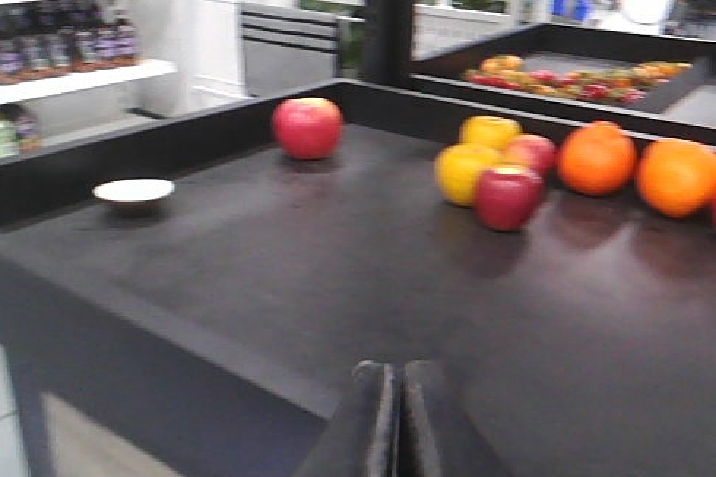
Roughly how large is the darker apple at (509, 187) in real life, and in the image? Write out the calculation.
Actual size ≈ 7.7 cm
Edge pixels: (509, 164), (509, 230)
Size in pixels = 230 − 164 = 66 px
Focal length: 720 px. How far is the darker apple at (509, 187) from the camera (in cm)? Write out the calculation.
Depth = focal length × actual size ÷ size in pixels = 720 × 7.7 ÷ 66 = 84.0 cm
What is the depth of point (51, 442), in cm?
85.6
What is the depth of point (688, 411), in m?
0.554
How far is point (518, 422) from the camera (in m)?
0.537
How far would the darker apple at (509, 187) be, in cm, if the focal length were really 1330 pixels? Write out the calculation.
Depth = focal length × actual size ÷ size in pixels = 1330 × 7.7 ÷ 66 = 155.2 cm
